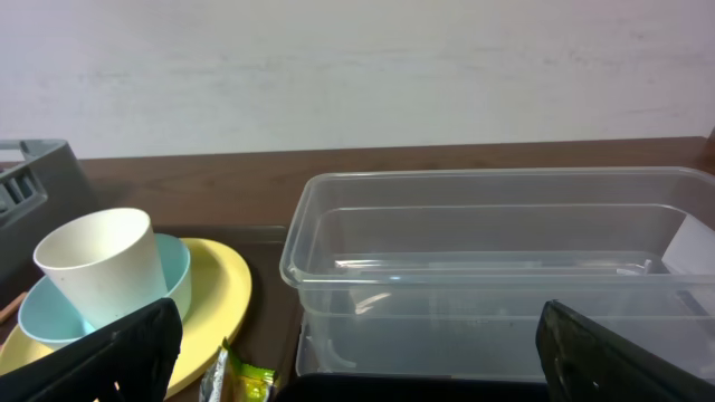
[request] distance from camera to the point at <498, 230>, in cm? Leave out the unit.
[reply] 33.1
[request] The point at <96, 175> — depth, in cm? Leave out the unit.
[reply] 58.2
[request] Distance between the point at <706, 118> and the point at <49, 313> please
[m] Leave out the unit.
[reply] 0.853
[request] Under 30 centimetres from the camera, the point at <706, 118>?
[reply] Nope
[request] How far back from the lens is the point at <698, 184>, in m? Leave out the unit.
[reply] 0.279
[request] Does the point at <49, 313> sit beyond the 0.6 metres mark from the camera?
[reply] Nope
